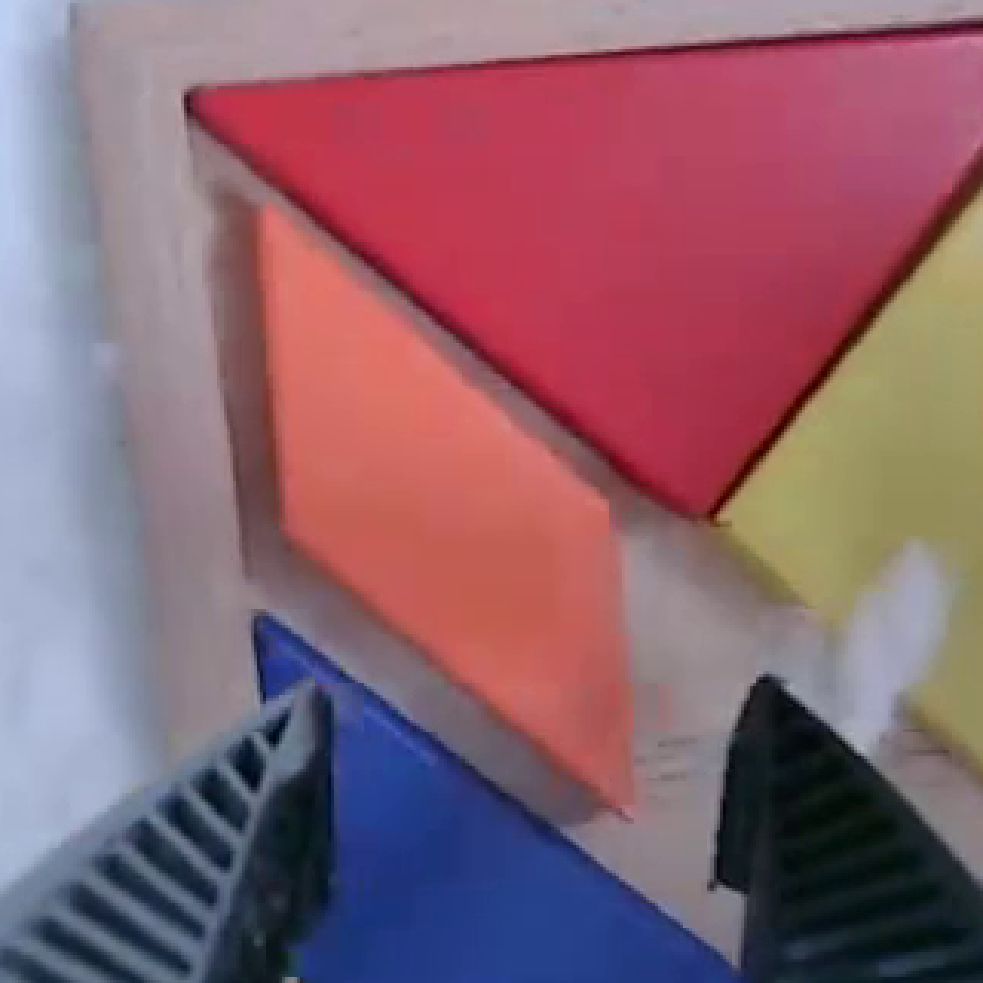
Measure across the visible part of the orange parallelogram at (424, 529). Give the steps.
True size ≈ 2.6 cm
Edge pixels: (360, 598), (522, 426)
Apparent size = √((522 - 360)² + (598 - 426)²) = 236 px
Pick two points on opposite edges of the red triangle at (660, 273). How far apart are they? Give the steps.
True size ≈ 5.1 cm
Edge pixels: (641, 49), (681, 510)
Apparent size = √((681 - 641)² + (510 - 49)²) = 463 px
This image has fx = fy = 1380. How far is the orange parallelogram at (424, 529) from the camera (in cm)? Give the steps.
Distance = focal length · true size / apparent size = 1380 · 2.6 / 236 = 15.2 cm
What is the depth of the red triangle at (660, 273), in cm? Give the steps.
Distance = focal length · true size / apparent size = 1380 · 5.1 / 463 = 15.2 cm
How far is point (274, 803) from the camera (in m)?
0.11
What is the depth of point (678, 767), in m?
0.16
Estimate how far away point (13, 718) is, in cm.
15.0
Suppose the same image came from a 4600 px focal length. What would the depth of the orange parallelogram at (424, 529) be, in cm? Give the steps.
Distance = focal length · true size / apparent size = 4600 · 2.6 / 236 = 50.7 cm
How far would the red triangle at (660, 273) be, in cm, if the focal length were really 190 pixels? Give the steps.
Distance = focal length · true size / apparent size = 190 · 5.1 / 463 = 2.1 cm
